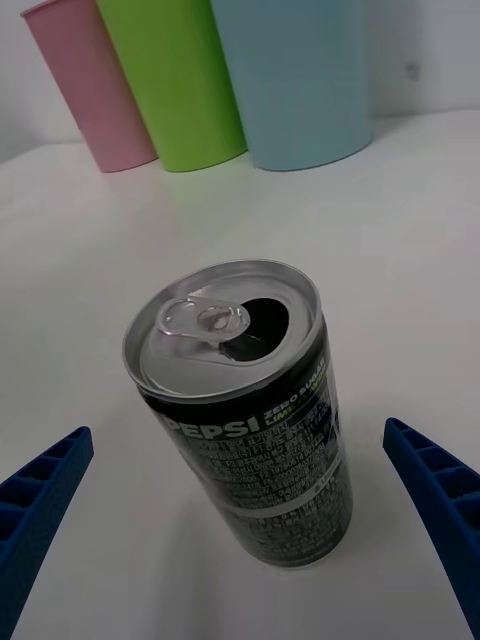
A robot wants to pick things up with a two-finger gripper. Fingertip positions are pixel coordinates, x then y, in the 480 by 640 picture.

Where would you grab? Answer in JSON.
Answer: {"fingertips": [[126, 435], [361, 346]]}

